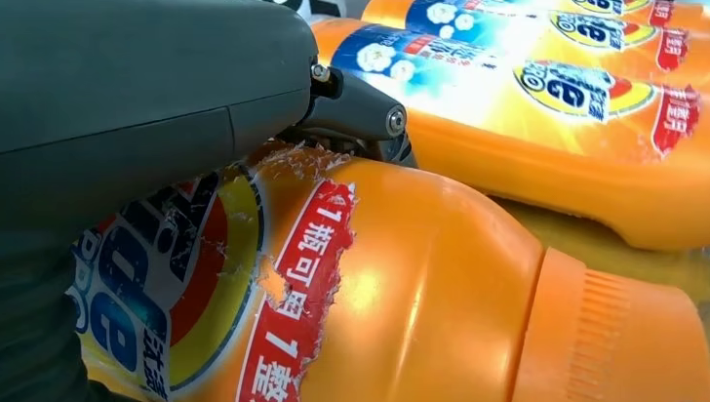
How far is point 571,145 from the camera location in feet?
0.559

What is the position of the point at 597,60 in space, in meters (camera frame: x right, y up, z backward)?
(0.138, 0.080, -0.239)

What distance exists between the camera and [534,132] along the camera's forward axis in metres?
0.174

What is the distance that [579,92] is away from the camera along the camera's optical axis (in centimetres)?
18.1

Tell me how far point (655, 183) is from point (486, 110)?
0.237ft

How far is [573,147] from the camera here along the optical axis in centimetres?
17.0

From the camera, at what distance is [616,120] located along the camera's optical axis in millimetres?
172

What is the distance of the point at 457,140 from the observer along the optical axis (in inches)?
7.12

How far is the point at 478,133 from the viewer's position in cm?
17.9

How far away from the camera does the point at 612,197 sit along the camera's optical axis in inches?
6.63

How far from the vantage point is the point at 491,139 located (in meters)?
0.177

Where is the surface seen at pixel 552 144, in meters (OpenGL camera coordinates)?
(0.081, 0.023, -0.172)

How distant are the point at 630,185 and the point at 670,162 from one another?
0.057ft

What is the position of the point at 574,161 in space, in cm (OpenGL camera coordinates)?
(8.9, 1.6, -16.9)
